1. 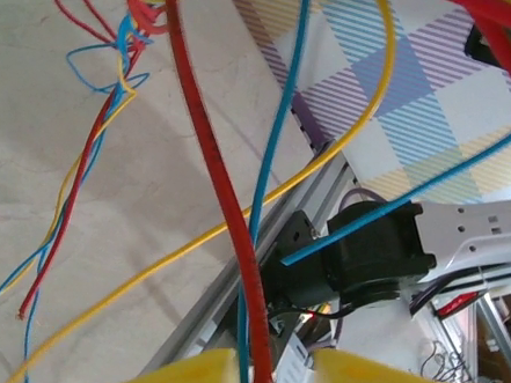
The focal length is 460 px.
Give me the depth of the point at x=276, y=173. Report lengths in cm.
Somewhere near 54.1 cm.

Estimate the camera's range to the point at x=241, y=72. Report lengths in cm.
Estimated at 55.5 cm.

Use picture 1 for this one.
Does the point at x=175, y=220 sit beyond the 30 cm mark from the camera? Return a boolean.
True

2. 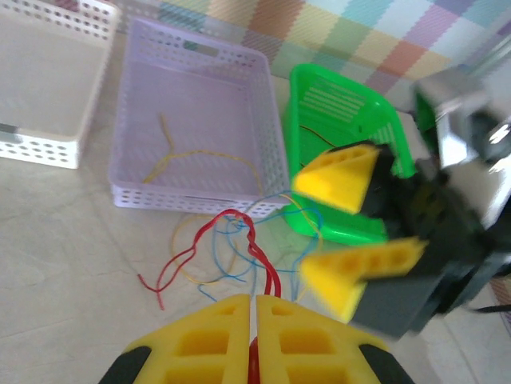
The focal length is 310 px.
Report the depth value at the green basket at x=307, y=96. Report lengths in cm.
Close to 68.2 cm.

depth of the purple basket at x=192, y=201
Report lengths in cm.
I'd say 43.4 cm.

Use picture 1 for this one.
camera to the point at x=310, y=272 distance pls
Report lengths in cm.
It's about 42.0 cm away.

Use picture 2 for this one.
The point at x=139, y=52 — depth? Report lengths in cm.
I'd estimate 58.0 cm.

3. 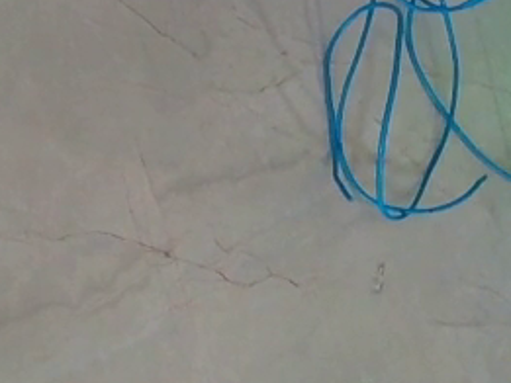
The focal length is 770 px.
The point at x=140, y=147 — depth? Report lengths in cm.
Around 23.8 cm.

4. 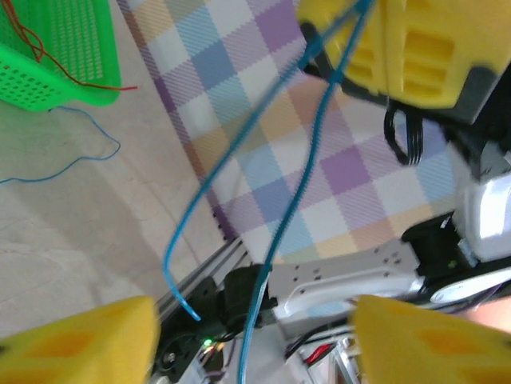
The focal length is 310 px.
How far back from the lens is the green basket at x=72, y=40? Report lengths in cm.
I'd say 41.7 cm.

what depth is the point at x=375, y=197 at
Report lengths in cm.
Maybe 69.3 cm.

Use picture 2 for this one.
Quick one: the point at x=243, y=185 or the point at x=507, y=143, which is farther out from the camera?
Looks like the point at x=243, y=185.

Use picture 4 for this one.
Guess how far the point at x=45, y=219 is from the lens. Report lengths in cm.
I'd estimate 33.8 cm.

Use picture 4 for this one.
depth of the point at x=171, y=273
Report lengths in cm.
Maybe 49.2 cm.

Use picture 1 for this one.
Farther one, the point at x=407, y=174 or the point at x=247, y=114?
The point at x=407, y=174 is the more distant one.

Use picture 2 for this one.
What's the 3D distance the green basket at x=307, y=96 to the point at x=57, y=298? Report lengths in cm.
Somewhere around 57.8 cm.

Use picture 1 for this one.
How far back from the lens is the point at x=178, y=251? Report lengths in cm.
Close to 37.0 cm.

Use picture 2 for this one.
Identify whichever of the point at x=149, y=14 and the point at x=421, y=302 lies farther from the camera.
It would be the point at x=149, y=14.

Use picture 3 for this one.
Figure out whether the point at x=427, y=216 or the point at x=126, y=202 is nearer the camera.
The point at x=126, y=202 is closest.

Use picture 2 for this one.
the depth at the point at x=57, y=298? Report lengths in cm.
I'd say 36.1 cm.

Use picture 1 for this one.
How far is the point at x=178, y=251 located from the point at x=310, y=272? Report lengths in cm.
Straight line: 12.8 cm.

